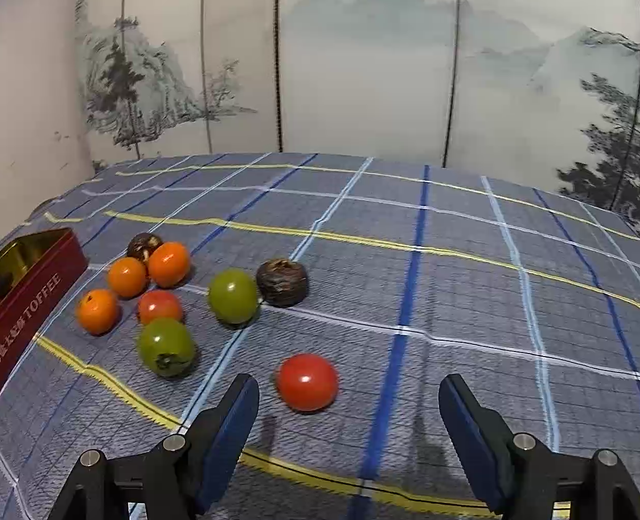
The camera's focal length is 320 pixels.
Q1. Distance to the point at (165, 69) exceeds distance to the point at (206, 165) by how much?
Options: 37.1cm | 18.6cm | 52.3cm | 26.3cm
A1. 52.3cm

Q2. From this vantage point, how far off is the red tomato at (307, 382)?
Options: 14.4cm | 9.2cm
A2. 14.4cm

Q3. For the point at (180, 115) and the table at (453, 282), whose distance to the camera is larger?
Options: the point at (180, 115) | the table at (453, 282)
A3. the point at (180, 115)

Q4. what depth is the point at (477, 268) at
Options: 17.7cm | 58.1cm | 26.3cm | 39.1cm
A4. 26.3cm

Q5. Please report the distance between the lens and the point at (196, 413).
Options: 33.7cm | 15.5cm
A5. 15.5cm

